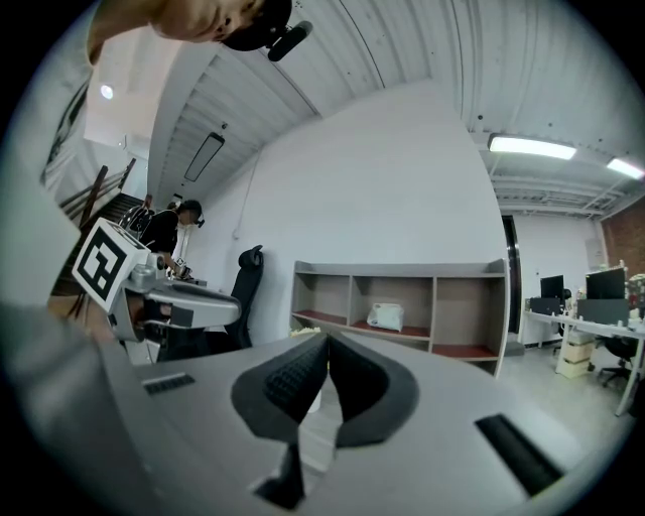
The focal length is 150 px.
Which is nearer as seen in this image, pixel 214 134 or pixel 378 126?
pixel 378 126

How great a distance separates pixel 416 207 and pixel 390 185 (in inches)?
7.26

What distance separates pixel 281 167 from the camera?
50.93 inches

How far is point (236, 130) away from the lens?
141.7 centimetres

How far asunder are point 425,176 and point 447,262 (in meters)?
0.432

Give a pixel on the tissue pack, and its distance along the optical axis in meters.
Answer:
[385,316], 0.520 meters

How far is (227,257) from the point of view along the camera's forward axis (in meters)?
1.486

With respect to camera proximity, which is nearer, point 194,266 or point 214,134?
point 214,134

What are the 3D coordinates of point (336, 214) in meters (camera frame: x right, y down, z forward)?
(0.059, -0.241, 0.859)

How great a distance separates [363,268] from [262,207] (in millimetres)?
1084

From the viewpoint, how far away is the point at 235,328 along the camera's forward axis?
2.792 ft

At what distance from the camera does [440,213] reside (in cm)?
57.0

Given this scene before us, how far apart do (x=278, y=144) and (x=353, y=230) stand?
4.894 ft

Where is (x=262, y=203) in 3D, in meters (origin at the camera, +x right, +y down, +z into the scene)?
(-0.585, -0.491, 1.313)

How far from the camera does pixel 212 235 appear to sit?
6.306 ft

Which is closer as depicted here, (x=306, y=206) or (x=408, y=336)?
(x=408, y=336)

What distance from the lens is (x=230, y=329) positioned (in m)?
0.926

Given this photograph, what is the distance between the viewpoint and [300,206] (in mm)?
1028
